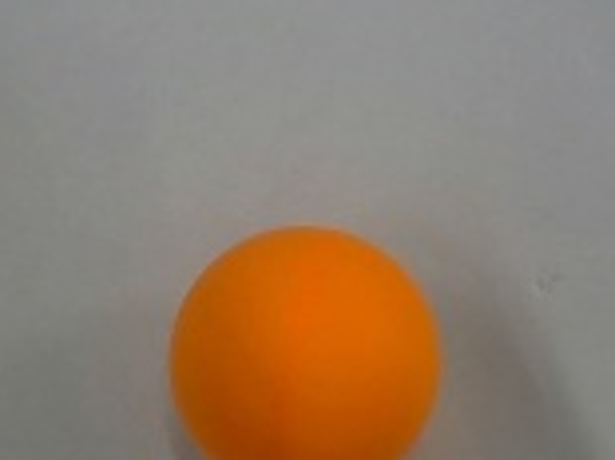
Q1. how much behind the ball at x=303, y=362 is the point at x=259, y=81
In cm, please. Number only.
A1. 5.6

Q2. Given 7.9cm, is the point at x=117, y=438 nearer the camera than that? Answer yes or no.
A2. no

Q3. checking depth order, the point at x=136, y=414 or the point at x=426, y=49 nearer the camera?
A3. point at x=136, y=414

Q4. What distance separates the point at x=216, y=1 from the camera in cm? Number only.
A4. 17.7

